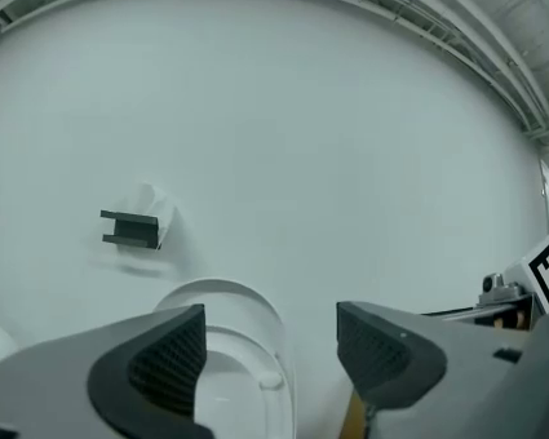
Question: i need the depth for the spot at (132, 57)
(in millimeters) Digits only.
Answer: 594

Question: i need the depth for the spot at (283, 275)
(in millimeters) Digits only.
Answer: 623

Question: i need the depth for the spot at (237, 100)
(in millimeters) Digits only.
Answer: 657

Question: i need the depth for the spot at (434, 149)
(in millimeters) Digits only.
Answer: 812

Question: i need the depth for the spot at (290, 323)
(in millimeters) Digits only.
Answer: 610

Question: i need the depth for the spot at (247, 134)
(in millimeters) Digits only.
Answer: 651

